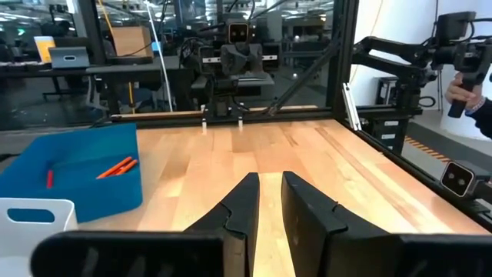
**Question:** What left-right and up-down translation of the end effector aligns it with the white bin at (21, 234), leaving depth alone?
**Answer:** 29.4 centimetres left and 15.9 centimetres down

**Question:** Looking down the gripper's axis, how far ahead of the tips is the white bin?
**Answer:** 15.2 centimetres

